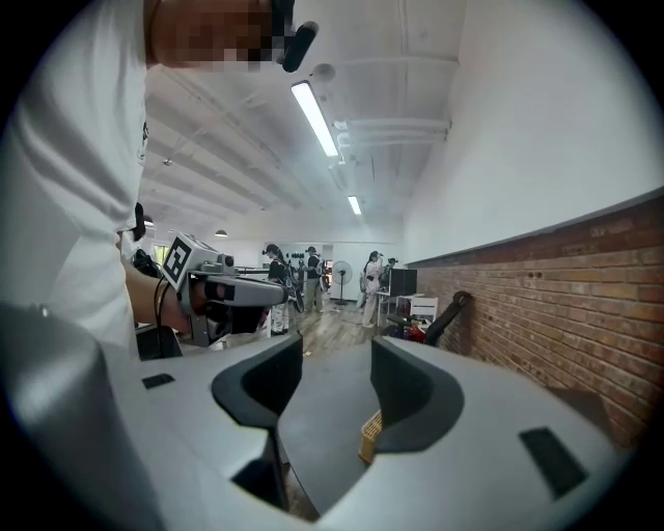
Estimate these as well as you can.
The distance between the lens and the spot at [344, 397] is 45 centimetres.
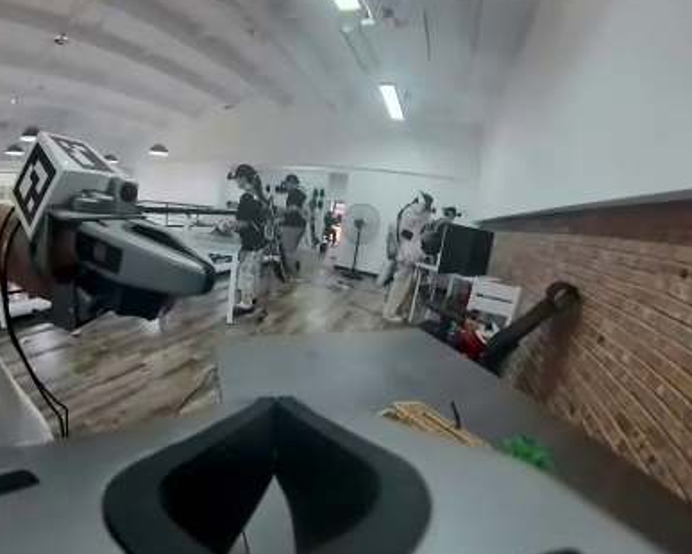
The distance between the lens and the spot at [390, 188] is 531 centimetres.
